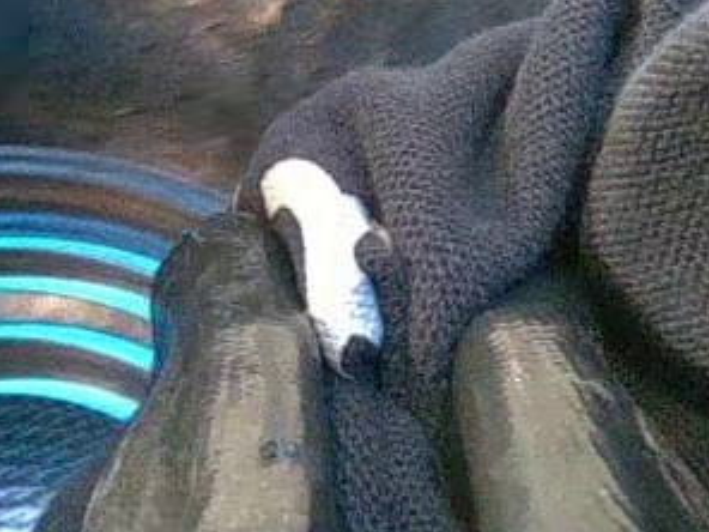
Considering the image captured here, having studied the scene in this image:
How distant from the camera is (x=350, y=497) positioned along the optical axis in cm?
6.8

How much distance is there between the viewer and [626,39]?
0.266ft

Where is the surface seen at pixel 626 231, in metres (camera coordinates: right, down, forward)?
(0.021, -0.003, 0.077)

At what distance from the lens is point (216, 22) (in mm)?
466

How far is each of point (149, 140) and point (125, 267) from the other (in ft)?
0.30

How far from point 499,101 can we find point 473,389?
2.8 centimetres

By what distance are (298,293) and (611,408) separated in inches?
0.97

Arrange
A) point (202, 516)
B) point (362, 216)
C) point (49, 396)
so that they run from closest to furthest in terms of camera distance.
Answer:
point (202, 516) → point (362, 216) → point (49, 396)

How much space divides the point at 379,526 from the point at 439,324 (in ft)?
0.05

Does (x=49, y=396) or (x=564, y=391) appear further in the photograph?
(x=49, y=396)

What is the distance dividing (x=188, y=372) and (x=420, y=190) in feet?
0.08

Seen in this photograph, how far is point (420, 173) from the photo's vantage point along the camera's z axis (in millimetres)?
79

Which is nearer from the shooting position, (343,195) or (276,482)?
(276,482)

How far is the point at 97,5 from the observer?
46.4cm

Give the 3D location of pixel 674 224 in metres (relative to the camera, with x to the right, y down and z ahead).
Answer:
(0.024, -0.003, 0.075)

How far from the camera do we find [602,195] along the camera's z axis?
0.253 ft

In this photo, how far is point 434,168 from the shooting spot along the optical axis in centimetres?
8.0

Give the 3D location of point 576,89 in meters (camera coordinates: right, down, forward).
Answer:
(0.018, -0.014, 0.079)

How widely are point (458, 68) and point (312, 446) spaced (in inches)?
1.71

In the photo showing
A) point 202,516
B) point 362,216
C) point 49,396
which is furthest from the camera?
point 49,396

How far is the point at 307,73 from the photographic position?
1.545ft

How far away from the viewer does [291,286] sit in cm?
7.7

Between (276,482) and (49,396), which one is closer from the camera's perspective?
(276,482)
